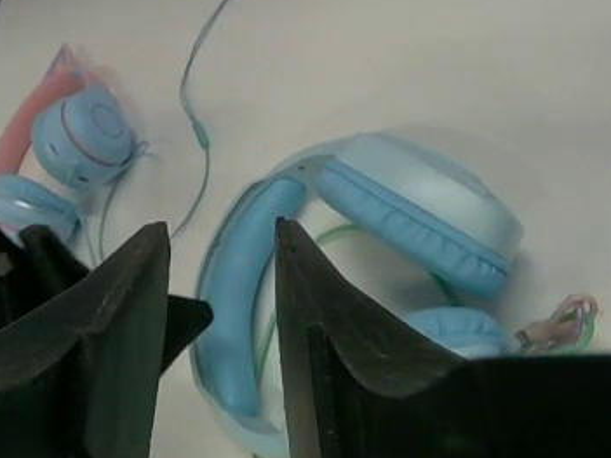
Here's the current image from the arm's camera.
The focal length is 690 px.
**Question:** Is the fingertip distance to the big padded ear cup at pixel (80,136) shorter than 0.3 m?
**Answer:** Nope

